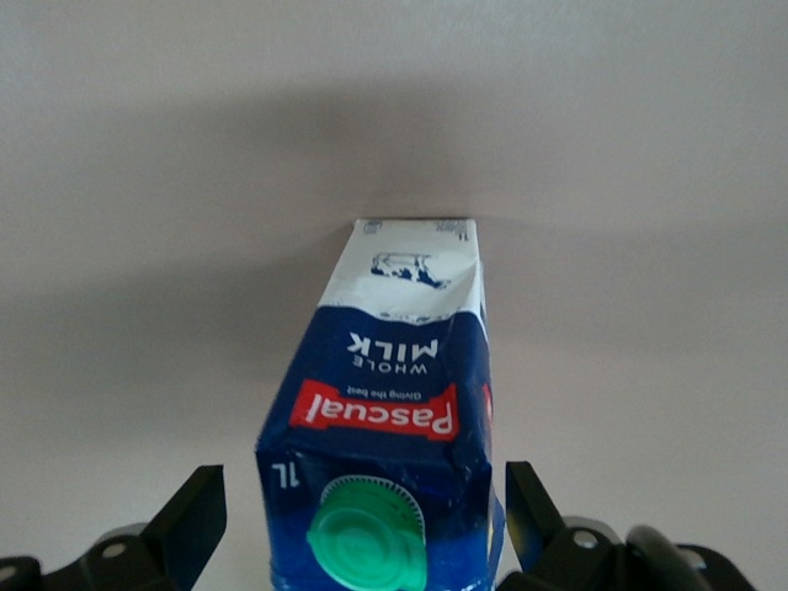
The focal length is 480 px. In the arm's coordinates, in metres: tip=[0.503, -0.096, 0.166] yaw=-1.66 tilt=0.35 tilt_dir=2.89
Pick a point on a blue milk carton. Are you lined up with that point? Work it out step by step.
Blue milk carton: pixel (376, 473)
Where the gripper would land: (365, 470)
Gap right in the image: about 0.006 m
Gap up in the image: about 0.023 m
Image right, in the arm's axes = (cos(yaw), sin(yaw)) = (cos(-1.66), sin(-1.66)) = (-0.089, -0.996)
Image up, in the arm's axes = (-sin(yaw), cos(yaw)) = (0.996, -0.089)
Move = gap right * image right + gap up * image up = 0.006 * (-0.089, -0.996) + 0.023 * (0.996, -0.089) = (0.022, -0.008) m
Target = tip + move = (0.503, -0.096) + (0.022, -0.008) = (0.525, -0.104) m
Distance to move = sqrt(0.022^2 + (-0.008)^2) = 0.023 m
Lined up (within 0.02 m)? 0.023 >= 0.02, so no
